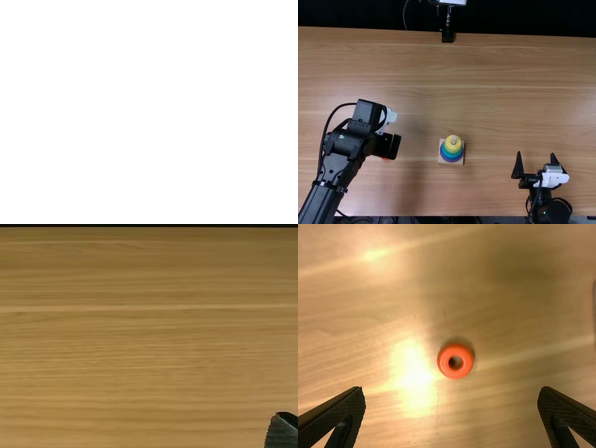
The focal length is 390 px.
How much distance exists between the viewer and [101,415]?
0.996 ft

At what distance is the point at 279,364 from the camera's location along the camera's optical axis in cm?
38.0

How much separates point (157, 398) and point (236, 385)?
0.07 metres

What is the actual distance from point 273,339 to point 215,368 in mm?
81

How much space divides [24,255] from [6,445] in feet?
0.99

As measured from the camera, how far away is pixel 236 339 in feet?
1.32

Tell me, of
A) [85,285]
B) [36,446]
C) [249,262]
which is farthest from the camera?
[249,262]

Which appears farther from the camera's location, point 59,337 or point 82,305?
point 82,305

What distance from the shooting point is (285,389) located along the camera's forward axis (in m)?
0.35

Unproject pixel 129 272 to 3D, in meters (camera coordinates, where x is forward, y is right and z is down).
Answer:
(0.491, -0.025, -0.080)

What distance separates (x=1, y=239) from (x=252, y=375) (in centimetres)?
38.4

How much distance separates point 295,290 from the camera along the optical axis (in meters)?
0.49

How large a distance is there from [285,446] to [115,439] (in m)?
0.21

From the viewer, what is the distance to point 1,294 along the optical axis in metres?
0.42

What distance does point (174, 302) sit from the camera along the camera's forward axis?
17.50 inches

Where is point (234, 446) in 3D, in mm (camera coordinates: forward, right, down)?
(300, 58, 77)

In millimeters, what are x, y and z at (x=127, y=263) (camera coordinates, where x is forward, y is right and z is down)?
(509, -29, -95)

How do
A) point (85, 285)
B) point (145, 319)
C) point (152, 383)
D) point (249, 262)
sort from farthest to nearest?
point (249, 262)
point (85, 285)
point (145, 319)
point (152, 383)

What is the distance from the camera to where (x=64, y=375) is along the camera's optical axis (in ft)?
1.09

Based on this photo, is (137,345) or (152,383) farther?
(137,345)

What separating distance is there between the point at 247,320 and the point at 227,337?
4.2 cm

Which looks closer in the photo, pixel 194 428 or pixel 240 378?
pixel 194 428

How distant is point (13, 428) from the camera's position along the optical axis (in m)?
0.28
